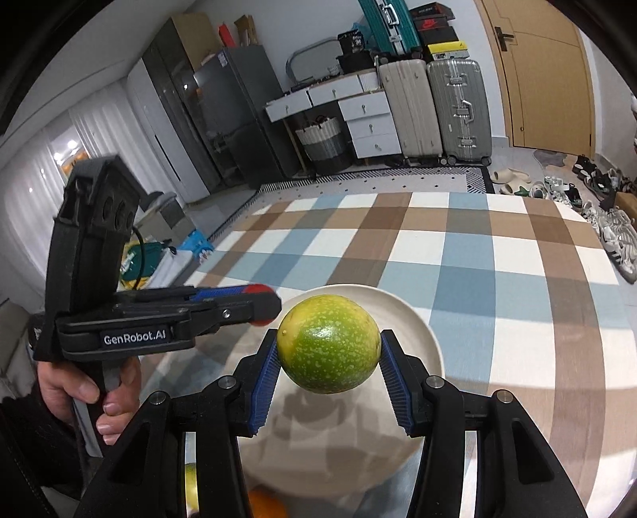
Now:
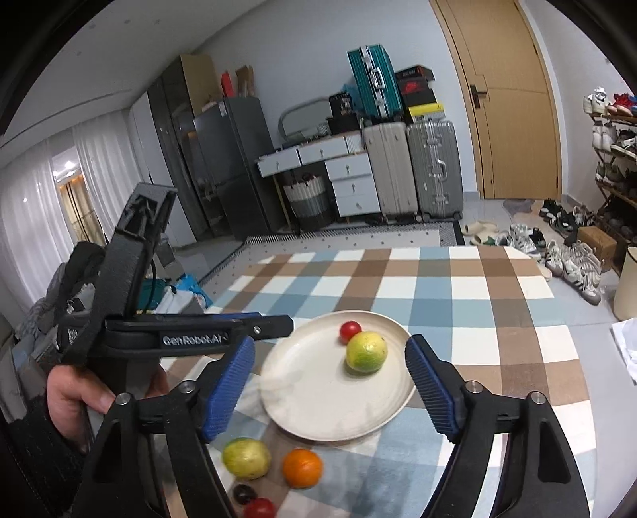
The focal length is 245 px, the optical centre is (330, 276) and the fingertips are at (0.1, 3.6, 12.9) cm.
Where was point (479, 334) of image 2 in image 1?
[531, 329]
